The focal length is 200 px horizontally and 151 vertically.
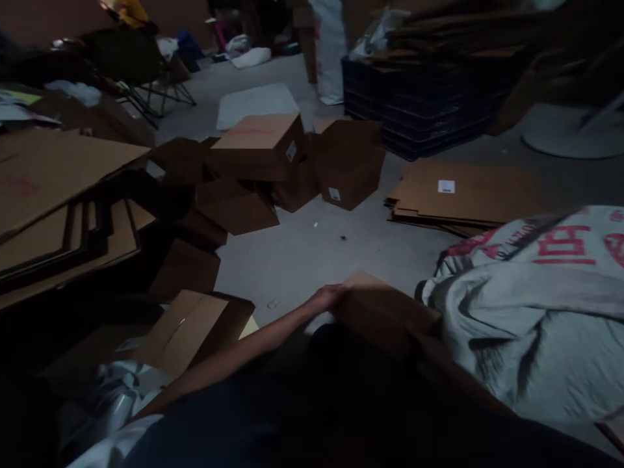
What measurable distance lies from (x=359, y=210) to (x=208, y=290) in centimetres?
72.9

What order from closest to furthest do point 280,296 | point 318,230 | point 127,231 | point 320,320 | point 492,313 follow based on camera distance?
1. point 492,313
2. point 127,231
3. point 320,320
4. point 280,296
5. point 318,230

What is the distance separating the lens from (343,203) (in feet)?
2.826

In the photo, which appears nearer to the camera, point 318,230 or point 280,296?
point 280,296

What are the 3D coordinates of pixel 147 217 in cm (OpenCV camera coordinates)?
(-41.6, -5.4, 52.4)

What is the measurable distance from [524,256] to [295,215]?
0.756 metres

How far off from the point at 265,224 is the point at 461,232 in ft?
2.436

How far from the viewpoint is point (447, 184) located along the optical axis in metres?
0.721

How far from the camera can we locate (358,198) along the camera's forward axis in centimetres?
85.3

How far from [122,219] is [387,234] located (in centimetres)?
80.9

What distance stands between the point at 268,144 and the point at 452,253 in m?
0.673

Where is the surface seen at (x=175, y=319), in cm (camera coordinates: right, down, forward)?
(-35.4, 29.6, 53.7)

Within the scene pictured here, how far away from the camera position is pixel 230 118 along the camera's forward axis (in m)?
0.994

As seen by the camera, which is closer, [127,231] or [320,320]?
[127,231]

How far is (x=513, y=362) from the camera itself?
369 mm

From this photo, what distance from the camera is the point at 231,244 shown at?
0.907 metres

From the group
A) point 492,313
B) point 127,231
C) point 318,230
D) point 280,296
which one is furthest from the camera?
point 318,230

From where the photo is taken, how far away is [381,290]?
478mm

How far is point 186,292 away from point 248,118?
0.737m

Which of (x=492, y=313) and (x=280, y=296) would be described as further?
(x=280, y=296)

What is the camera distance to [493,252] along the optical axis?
482 millimetres

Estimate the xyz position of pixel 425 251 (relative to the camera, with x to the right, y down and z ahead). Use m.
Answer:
(0.398, 0.080, 0.701)

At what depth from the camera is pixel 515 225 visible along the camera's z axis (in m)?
0.559
